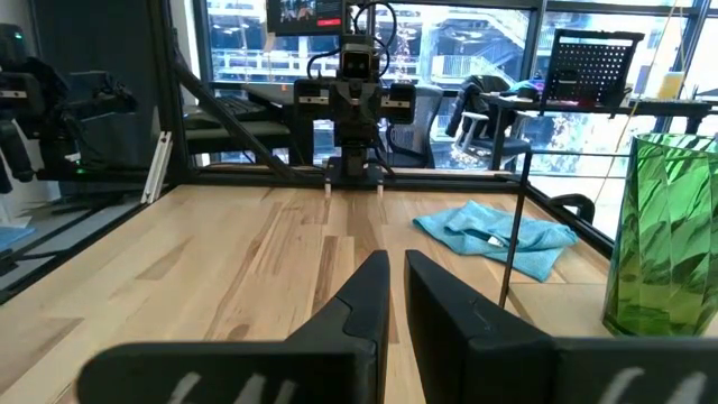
In terms of distance from the camera, by what margin does point (x=38, y=127) exceed point (x=420, y=305)?
(A) 628 mm
(B) 348 mm
(C) 1130 mm
(D) 2036 mm
(A)
distance camera point (x=645, y=210)
(A) 140 mm
(B) 266 mm
(B)
Find the distance between point (x=420, y=305) and point (x=237, y=23).
(A) 9889 mm
(B) 3819 mm
(C) 15913 mm
(D) 6145 mm
(B)
So how far is point (x=645, y=210) from point (x=38, y=127)?
(A) 1432 mm
(B) 2103 mm
(C) 3088 mm
(D) 975 mm
(D)
how far away is point (x=237, y=23) from the camera in this shot
(A) 1712 mm
(B) 3312 mm
(B)
Point (x=35, y=214) or point (x=681, y=263): which one is nearer the camera?
(A) point (x=35, y=214)
(B) point (x=681, y=263)
(B)
